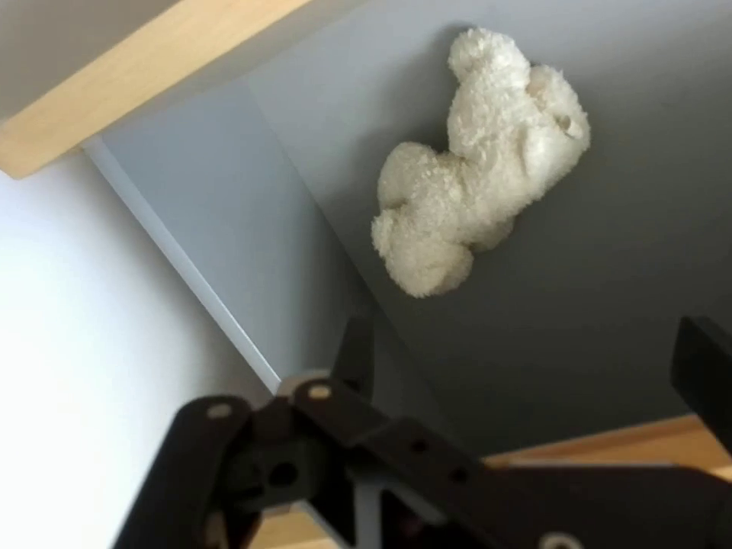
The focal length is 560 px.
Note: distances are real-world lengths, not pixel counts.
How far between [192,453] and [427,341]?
1.369 ft

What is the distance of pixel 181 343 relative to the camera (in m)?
0.405

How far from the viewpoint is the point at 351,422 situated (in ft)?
0.339

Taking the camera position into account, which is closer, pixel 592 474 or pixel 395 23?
pixel 592 474

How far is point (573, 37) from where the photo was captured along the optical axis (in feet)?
1.157

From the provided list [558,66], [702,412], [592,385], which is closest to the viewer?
[702,412]

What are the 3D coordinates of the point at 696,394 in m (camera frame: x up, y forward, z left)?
(-0.031, 0.139, -0.086)

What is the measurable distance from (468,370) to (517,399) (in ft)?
0.182

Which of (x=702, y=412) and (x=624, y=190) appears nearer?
(x=702, y=412)

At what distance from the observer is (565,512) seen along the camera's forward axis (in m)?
0.074

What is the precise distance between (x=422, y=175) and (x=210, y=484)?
0.315 meters

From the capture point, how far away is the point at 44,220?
340 mm

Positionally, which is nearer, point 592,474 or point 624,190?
point 592,474

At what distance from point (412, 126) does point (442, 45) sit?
0.060 m

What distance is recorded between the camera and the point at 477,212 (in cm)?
37.6

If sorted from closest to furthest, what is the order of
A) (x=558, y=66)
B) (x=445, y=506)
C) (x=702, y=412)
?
(x=445, y=506), (x=702, y=412), (x=558, y=66)

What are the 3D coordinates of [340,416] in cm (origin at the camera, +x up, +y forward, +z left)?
(-2.7, 10.7, 0.5)

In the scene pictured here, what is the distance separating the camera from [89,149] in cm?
29.7

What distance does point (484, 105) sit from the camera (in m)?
0.351

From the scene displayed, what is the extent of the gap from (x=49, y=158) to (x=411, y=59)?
22.8 centimetres

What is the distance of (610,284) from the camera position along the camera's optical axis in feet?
1.408

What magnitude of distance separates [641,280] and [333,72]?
0.920ft

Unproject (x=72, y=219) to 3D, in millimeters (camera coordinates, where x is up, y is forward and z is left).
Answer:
(33, 353, 175)
